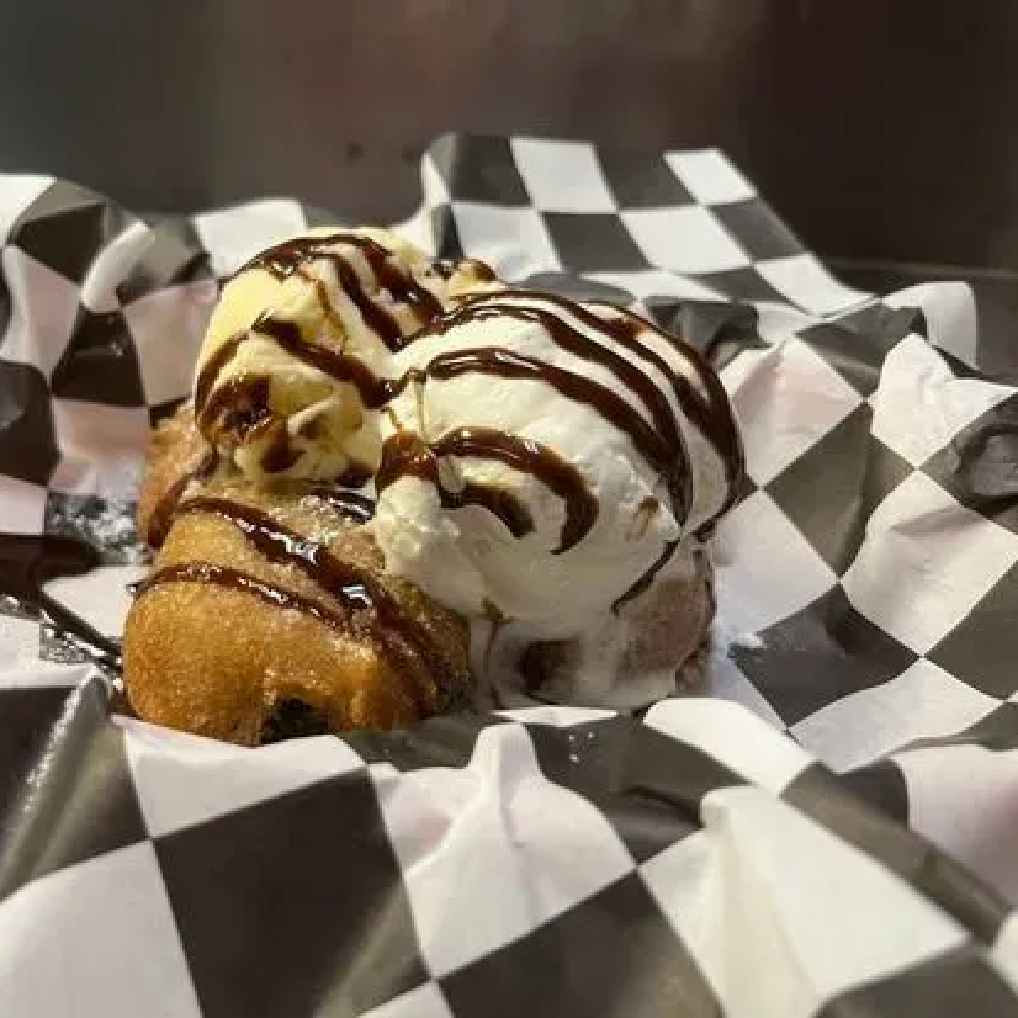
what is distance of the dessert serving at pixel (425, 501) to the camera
I'd say 41.2 cm.

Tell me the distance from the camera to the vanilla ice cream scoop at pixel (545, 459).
Maybe 40.9 cm.

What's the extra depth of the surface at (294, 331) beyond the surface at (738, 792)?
Just about 9.3 cm.

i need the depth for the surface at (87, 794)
The camera is 35.5 cm from the surface at (87, 794).

